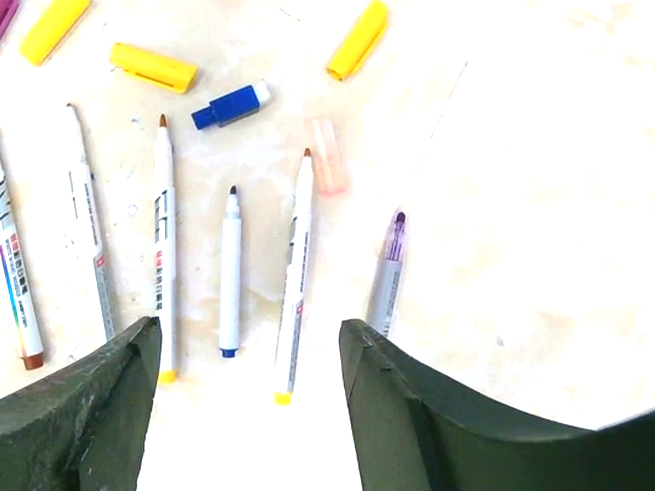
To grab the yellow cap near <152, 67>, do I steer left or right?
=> left
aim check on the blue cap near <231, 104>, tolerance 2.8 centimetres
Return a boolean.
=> true
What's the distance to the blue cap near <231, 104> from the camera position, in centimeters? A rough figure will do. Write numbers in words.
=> twenty-four centimetres
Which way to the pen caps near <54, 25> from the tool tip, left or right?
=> left
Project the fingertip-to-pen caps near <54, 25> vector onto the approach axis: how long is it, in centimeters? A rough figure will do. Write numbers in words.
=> fifteen centimetres
